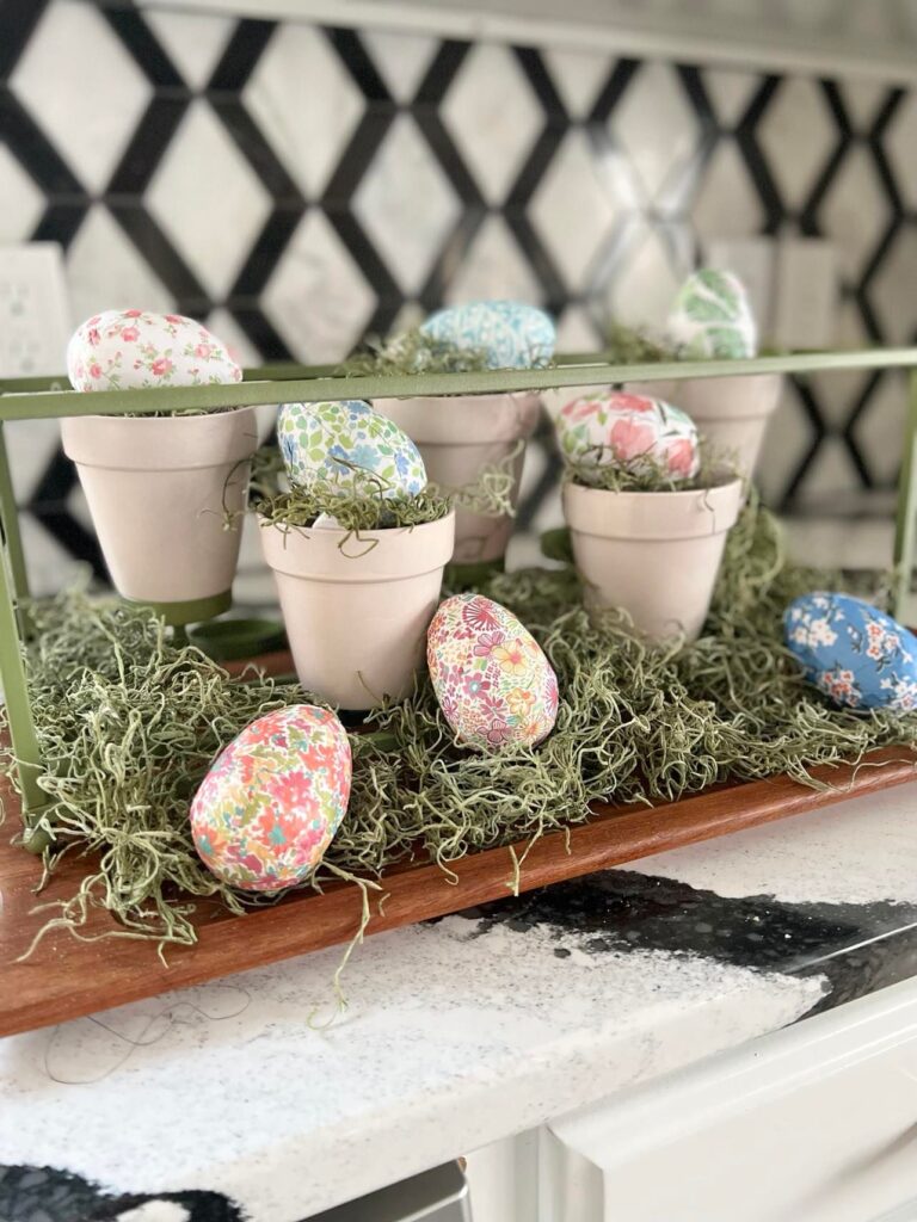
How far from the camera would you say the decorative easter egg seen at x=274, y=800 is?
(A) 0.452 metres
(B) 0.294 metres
A
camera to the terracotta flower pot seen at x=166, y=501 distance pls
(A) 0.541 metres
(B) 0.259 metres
A
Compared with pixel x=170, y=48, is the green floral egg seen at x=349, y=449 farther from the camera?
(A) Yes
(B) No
B
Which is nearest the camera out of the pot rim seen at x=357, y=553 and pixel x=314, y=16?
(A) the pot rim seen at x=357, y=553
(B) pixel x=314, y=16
A
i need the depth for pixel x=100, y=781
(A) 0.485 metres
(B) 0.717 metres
A
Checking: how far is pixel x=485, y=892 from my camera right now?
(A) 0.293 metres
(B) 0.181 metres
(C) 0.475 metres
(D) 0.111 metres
C
